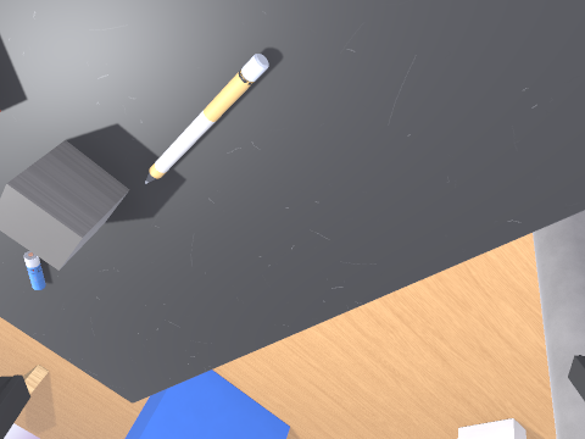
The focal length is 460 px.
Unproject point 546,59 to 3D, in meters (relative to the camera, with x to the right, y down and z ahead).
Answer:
(0.105, -0.066, 0.185)

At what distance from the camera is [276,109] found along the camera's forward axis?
241 mm

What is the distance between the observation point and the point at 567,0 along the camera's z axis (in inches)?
6.68

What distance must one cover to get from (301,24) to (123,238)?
0.724 ft

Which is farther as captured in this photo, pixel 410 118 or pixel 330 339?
pixel 330 339

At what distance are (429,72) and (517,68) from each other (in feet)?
0.12

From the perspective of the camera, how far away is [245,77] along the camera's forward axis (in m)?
0.23

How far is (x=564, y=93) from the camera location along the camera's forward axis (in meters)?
0.19

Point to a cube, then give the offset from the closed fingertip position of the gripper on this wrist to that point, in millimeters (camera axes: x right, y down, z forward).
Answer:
[57,204], offset (-141, -36, 203)

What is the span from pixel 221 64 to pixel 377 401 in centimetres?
208.6

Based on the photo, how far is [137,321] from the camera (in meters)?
0.43

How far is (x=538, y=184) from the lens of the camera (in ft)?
0.72

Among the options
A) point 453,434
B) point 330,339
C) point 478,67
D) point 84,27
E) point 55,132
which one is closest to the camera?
point 478,67

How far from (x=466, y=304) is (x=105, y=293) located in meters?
1.34

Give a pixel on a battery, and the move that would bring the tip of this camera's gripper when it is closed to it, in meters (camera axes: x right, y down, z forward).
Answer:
(34, 271), offset (-0.223, 0.018, 0.329)

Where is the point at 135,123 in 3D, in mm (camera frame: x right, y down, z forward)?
(-92, -57, 278)

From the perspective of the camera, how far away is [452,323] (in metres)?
1.59

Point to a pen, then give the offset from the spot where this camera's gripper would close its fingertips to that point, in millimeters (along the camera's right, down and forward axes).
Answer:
(210,115), offset (-45, -82, 166)

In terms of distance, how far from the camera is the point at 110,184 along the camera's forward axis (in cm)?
31.0

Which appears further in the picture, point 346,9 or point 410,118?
point 410,118
